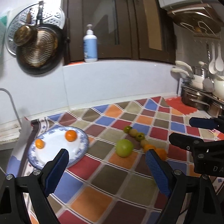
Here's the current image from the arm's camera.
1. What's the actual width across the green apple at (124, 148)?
4.8 centimetres.
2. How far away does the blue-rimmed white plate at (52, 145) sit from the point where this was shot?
33.5 centimetres.
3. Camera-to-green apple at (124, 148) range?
26.8 centimetres.
